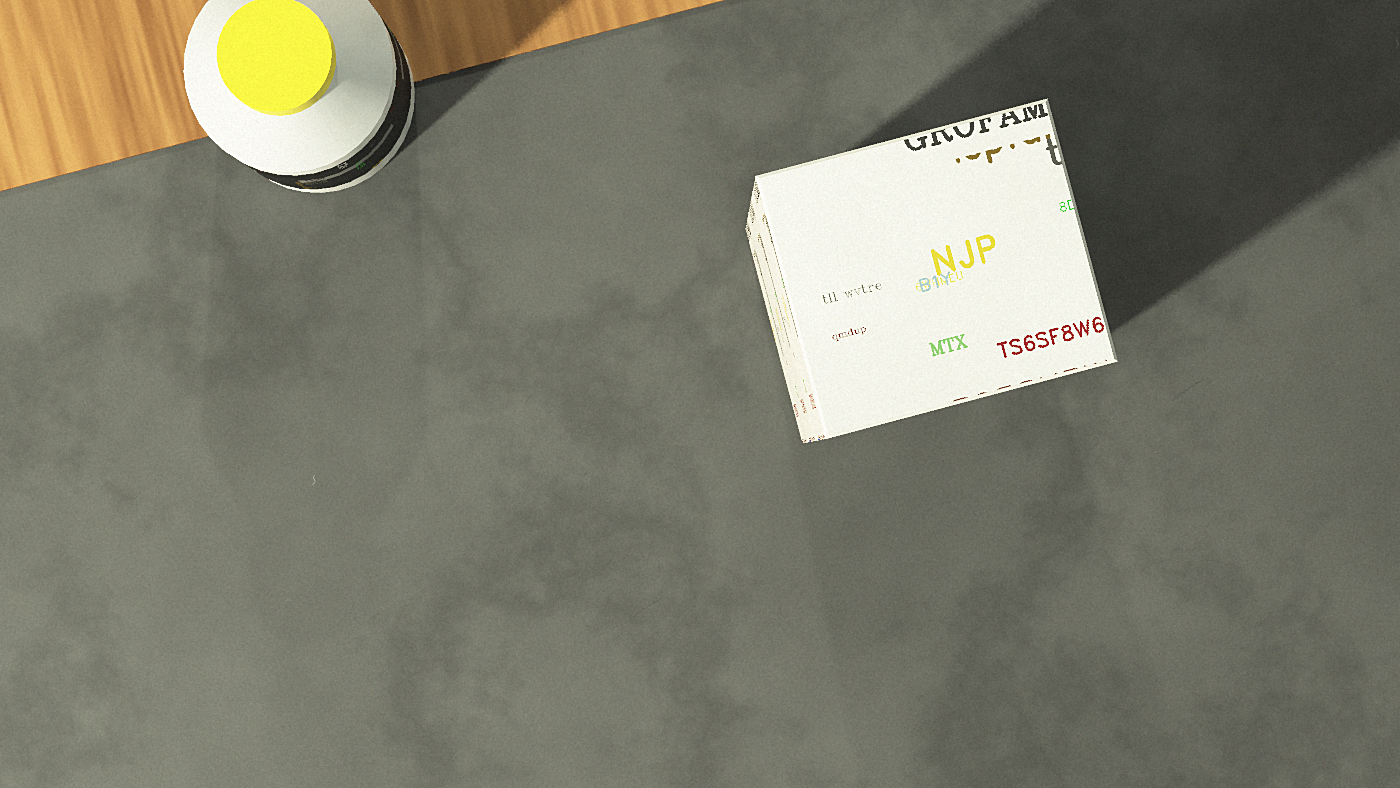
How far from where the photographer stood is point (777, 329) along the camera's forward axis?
109.0cm

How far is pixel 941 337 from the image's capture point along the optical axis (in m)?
0.931

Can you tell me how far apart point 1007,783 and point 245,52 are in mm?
311

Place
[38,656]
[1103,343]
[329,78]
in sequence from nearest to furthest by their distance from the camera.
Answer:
[1103,343], [329,78], [38,656]

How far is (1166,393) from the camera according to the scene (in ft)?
3.754

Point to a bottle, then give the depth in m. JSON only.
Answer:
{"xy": [300, 88], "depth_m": 1.027}

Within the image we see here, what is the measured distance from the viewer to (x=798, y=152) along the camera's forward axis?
1.145m

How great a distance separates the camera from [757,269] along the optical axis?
1132 mm

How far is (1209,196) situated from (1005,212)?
0.227 m

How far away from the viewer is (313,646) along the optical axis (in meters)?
1.143

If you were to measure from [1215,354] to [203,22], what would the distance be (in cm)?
30.8

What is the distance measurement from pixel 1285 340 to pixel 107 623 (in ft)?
1.153

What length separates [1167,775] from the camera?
114.2 centimetres

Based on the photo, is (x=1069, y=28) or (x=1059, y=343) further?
(x=1069, y=28)

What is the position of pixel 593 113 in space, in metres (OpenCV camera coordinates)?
(-0.031, -0.081, 1.146)

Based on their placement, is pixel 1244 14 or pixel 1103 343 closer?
pixel 1103 343

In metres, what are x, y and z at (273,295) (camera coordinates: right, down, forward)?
(-0.124, -0.029, 1.145)

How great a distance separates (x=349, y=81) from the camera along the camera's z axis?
3.439 feet
